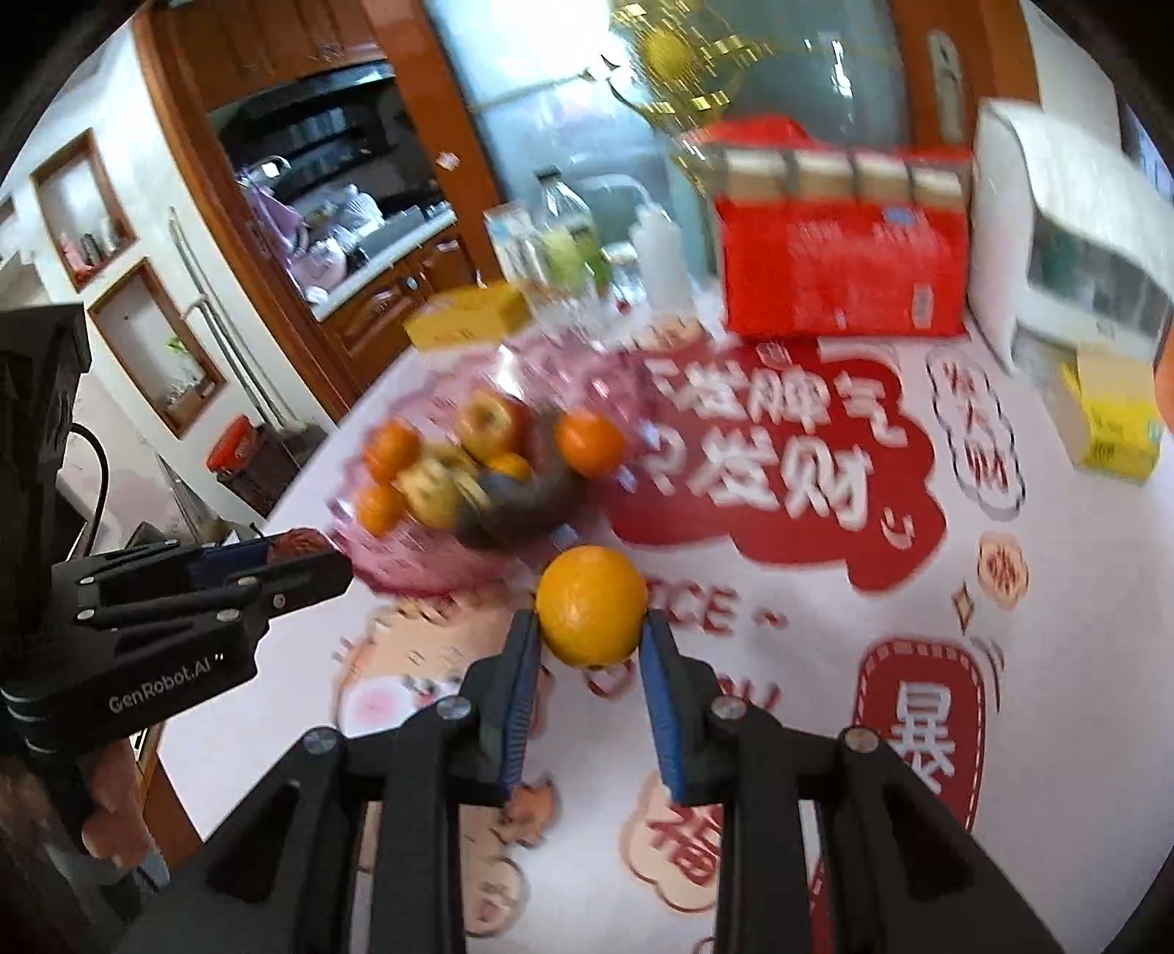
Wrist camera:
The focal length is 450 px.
[request] For this image, determine the depth of the apple at (491, 425).
a) 7.6 inches
b) 48.1 inches
c) 14.1 inches
d) 26.0 inches
[reply] c
[request] I'm curious how wide the big orange at (593, 597) is.
[reply] 1.2 inches
